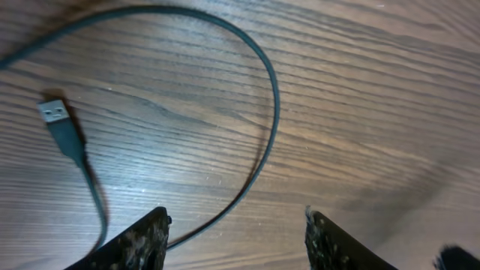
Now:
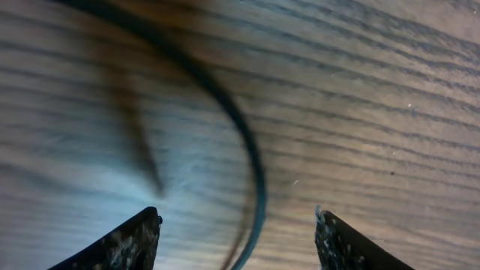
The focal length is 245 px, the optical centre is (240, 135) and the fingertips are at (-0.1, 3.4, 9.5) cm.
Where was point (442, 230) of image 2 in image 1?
[380, 144]
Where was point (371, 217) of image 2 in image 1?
[335, 134]
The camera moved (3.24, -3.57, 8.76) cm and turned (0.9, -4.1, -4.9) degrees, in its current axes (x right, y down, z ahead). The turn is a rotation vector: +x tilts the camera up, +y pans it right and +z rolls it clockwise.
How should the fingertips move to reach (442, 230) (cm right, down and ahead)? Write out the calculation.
Same point in image 1: (380, 144)
Lens distortion: small
Corrected for the turn = (380, 144) rotated by (-0.9, 4.1, 4.9) degrees = (403, 162)
Shift in y = 162 - 230 = -68 px
Pixels from centre = 162 - 135 = 27 px
Depth = (focal length * move down - pixels from centre * move ahead) / shift = (245 * (-3.57) - 27 * 8.76) / (-68) = (-874.65 - 236.52) / (-68) = -1111.17 / (-68) = 16.3 cm
Right of the camera ≈ 13.7 cm
Down from the camera ≈ 6.4 cm
Offset = (right, down, depth) - fingertips = (13.7, 6.4, 16.3) - (-0.1, 3.4, 9.5) = (13.8, 3.0, 6.8) cm
If I closed now, would that point be between the fingertips? no
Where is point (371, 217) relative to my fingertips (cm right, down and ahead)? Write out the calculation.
Same point in image 1: (335, 134)
Lens distortion: small
Corrected for the turn = (335, 134) rotated by (-0.9, 4.1, 4.9) degrees = (355, 147)
Shift in y = 147 - 217 = -70 px
Pixels from centre = 147 - 135 = 12 px
Depth = (focal length * move down - pixels from centre * move ahead) / shift = (245 * (-3.57) - 12 * 8.76) / (-70) = (-874.65 - 105.12) / (-70) = -979.77 / (-70) = 14.0 cm
Right of the camera = (x - centre x) * depth / focal length = (371 - 240) * 14.0 / 245 = 7.5 cm
Down from the camera = (y - centre y) * depth / focal length = (217 - 135) * 14.0 / 245 = 4.7 cm
Offset = (right, down, depth) - fingertips = (7.5, 4.7, 14.0) - (-0.1, 3.4, 9.5) = (7.6, 1.3, 4.5) cm
If I closed now, would that point be between the fingertips? no
